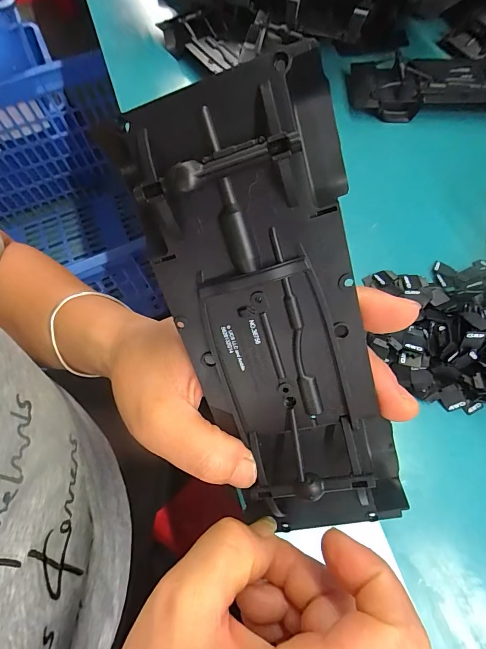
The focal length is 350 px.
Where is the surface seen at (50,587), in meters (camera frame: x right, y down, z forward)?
(-0.105, 0.145, 0.192)

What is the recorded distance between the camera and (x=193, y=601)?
11.9 cm

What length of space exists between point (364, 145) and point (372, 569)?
0.38m

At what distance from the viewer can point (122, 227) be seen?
4.032ft

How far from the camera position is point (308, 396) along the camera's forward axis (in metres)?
0.14

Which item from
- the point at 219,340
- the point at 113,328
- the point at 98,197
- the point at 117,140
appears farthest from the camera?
the point at 98,197

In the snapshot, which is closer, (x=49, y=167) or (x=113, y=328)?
(x=113, y=328)

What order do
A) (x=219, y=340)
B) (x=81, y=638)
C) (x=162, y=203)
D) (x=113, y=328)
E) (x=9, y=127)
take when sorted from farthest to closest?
1. (x=9, y=127)
2. (x=81, y=638)
3. (x=113, y=328)
4. (x=219, y=340)
5. (x=162, y=203)

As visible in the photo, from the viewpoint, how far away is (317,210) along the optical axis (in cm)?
11.4

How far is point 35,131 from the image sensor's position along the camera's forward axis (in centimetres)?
97.0

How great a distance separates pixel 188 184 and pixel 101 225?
1259 millimetres

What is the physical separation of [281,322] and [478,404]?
0.635ft

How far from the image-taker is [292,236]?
0.12m

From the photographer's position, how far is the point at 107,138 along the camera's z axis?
3.420ft

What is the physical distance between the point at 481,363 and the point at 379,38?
38.2cm

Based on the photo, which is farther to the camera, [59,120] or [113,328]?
[59,120]

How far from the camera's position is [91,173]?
1.14m

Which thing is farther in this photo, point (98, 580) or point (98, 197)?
point (98, 197)

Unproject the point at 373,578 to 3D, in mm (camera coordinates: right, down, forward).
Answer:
(44, 85, 114)

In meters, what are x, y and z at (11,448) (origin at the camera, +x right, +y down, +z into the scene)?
(-0.118, 0.063, 0.180)

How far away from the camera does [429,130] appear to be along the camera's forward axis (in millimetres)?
350

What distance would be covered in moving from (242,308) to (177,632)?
11.1cm

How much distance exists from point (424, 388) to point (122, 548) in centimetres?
28.4
